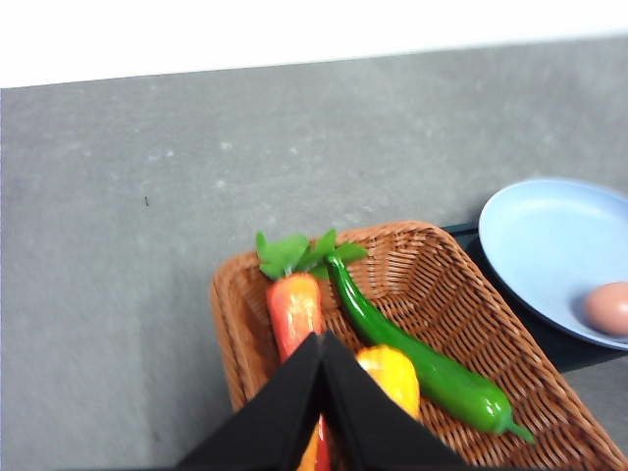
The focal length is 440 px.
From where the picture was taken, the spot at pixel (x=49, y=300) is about 37.8 cm away.
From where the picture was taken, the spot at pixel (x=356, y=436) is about 7.5 cm away.
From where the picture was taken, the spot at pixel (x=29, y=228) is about 43.6 cm away.
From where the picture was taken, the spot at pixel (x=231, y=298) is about 31.1 cm away.
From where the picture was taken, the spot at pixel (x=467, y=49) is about 80.2 cm away.
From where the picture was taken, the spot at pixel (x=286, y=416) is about 8.1 cm away.
